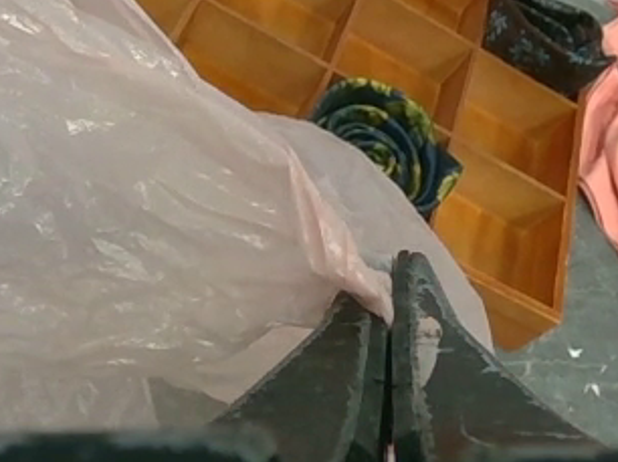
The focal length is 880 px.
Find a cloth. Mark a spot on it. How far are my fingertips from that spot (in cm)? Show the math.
Where the fingertips would meet: at (392, 275), depth ≈ 14.9 cm
Cloth: at (368, 113), depth ≈ 49.2 cm
Forward = object depth - fingertip depth = 49.2 - 14.9 = 34.3 cm
Right of the fingertips ≈ -1.8 cm
Down from the fingertips ≈ -4.8 cm
Total distance = √(forward² + right² + down²) = √(34.3² + (-1.8)² + (-4.8)²) = 34.7 cm
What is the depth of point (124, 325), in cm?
16.0
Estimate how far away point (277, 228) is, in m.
0.158
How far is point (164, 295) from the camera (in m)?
0.159
